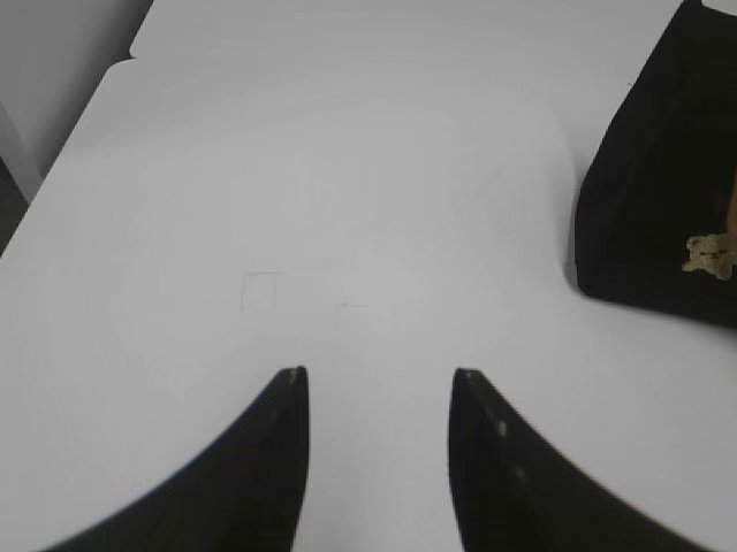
> Distance of the faint pencilled square seen at (258, 291) from the lens (cm)? Roughly is fine. Format: JSON
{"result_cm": 43}
> When you look at this photo, can you tell me which of the two, the point at (2, 351) or the point at (337, 513), is positioned farther away from the camera that took it? Format: JSON
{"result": "point at (2, 351)"}
> Given the point at (560, 74) and the point at (36, 223), return the one farther from the camera. Format: JSON
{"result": "point at (560, 74)"}
> Need the closer of the point at (693, 24) and the point at (58, 398) to the camera. Format: JSON
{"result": "point at (693, 24)"}
> Taking depth into account, what's the distance between the faint pencilled square seen at (258, 291) and the point at (211, 197) (cm)? Roughly is fine. Format: JSON
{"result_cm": 12}
> 37 cm — is the point at (211, 197) closer than that to the camera? Format: JSON
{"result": false}
